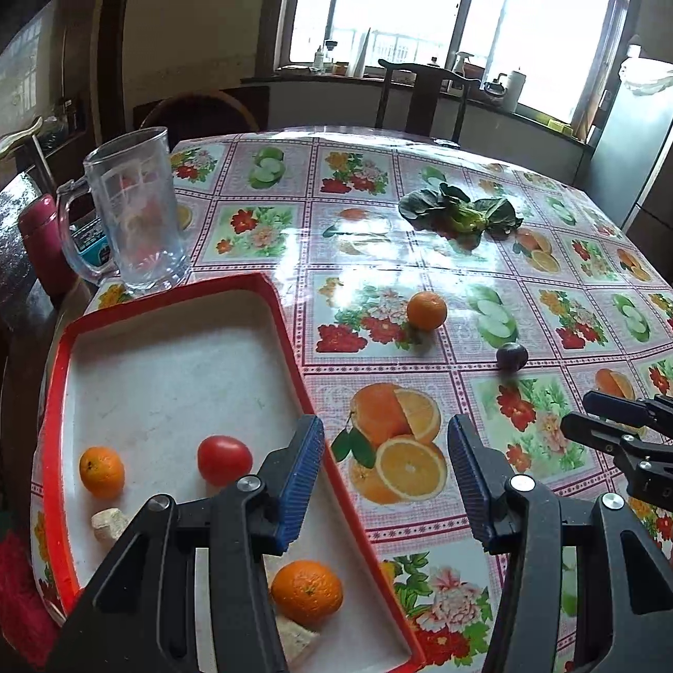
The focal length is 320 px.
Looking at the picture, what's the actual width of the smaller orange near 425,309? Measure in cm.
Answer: 3.4
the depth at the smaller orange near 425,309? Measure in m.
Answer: 0.262
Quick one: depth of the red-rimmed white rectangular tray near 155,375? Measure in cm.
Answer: 19.9
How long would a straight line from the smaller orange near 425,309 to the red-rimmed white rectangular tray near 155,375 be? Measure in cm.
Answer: 22.6
